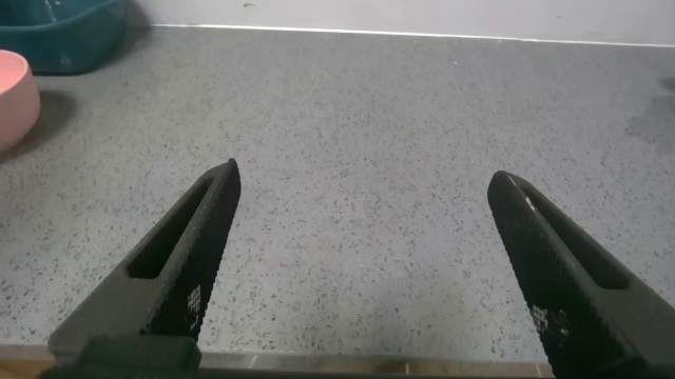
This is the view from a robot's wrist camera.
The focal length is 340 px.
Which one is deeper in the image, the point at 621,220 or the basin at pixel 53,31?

The basin at pixel 53,31

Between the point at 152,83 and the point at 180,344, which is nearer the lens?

The point at 180,344

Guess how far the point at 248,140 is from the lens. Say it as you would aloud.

Four hundred one millimetres

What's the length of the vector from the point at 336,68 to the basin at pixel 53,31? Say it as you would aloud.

Three hundred sixty-nine millimetres

